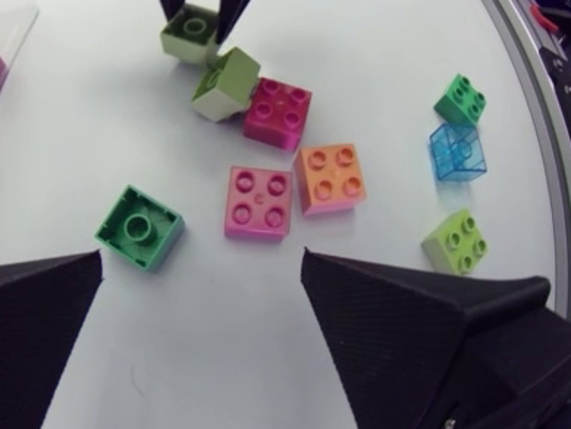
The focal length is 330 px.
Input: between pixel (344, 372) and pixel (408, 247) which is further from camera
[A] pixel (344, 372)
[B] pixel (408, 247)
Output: B
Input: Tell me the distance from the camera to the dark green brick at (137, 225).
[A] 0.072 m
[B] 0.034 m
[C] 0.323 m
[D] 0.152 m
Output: D
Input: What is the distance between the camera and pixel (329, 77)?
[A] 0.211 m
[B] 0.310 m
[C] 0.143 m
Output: A
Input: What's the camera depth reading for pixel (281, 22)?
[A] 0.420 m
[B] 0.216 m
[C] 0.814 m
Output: B
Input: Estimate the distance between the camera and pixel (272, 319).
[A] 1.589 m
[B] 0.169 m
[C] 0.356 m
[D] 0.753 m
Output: B
